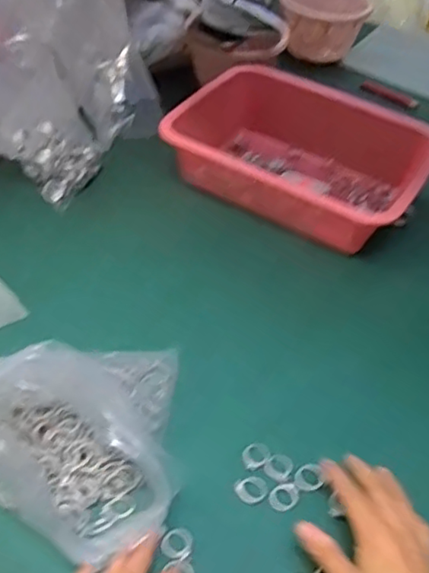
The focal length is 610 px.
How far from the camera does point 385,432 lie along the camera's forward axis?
58.7 centimetres

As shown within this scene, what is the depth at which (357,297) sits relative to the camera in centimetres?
67.9

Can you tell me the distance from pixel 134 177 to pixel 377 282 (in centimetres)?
32.6

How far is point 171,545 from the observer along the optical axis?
0.453 metres

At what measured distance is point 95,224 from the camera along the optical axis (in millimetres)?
726

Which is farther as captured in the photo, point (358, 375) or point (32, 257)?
point (32, 257)

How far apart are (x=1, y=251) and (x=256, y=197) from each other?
0.309m

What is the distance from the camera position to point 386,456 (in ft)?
1.890

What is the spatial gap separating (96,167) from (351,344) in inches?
15.22

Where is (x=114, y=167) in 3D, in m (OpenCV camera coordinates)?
(-0.128, -0.151, 0.790)

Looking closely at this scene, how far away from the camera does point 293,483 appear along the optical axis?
1.644ft

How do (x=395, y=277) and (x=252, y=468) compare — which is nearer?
(x=252, y=468)

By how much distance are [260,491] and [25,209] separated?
44.0 centimetres

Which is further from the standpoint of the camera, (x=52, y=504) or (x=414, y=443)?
(x=414, y=443)

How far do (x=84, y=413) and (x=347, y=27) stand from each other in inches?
31.59

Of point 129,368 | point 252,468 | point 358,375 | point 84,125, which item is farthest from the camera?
point 84,125

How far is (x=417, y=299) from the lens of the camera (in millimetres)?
686

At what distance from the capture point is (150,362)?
576mm

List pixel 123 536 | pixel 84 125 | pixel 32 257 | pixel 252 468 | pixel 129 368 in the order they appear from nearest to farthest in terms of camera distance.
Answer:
1. pixel 123 536
2. pixel 252 468
3. pixel 129 368
4. pixel 32 257
5. pixel 84 125

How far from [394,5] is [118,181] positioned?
145.6 centimetres

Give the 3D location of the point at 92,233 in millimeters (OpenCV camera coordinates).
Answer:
(-144, -62, 718)

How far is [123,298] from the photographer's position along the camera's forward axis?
0.662m

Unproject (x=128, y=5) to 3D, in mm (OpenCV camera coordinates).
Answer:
(-125, -403, 910)
